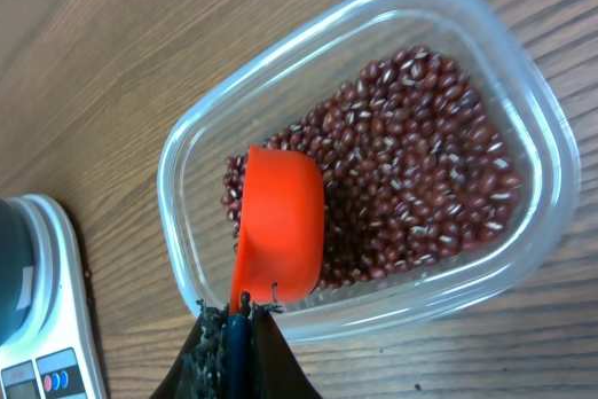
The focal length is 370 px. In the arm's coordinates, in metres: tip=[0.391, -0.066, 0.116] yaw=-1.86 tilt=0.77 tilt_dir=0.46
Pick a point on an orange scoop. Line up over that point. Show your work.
Orange scoop: at (281, 267)
Going straight down, the gripper lands at: (356, 285)
Error right in the image ≈ -0.006 m
Error up in the image ≈ 0.012 m
Image right, in the arm's axes = (cos(yaw), sin(yaw)) = (cos(-1.86), sin(-1.86)) = (-0.285, -0.958)
Image up, in the arm's axes = (-sin(yaw), cos(yaw)) = (0.958, -0.285)
Move = error right × image right + error up × image up = -0.006 × (-0.285, -0.958) + 0.012 × (0.958, -0.285) = (0.013, 0.002) m
New position = tip + move = (0.391, -0.066) + (0.013, 0.002) = (0.404, -0.064) m
Length of the move = √(0.013² + 0.002²) = 0.013 m
Lined up to begin with (within 0.02 m)? 0.013 < 0.02, so yes
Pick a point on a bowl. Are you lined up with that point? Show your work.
Bowl: at (391, 18)
Going straight down, the gripper lands at: (356, 285)
Error right in the image ≈ 0.026 m
Error up in the image ≈ 0.105 m
Image right, in the arm's axes = (cos(yaw), sin(yaw)) = (cos(-1.86), sin(-1.86)) = (-0.285, -0.958)
Image up, in the arm's axes = (-sin(yaw), cos(yaw)) = (0.958, -0.285)
Move = error right × image right + error up × image up = 0.026 × (-0.285, -0.958) + 0.105 × (0.958, -0.285) = (0.093, -0.055) m
New position = tip + move = (0.391, -0.066) + (0.093, -0.055) = (0.484, -0.121) m
Length of the move = √(0.093² + (-0.055)²) = 0.108 m
Lined up (within 0.02 m)? 0.108 ≥ 0.02, so no
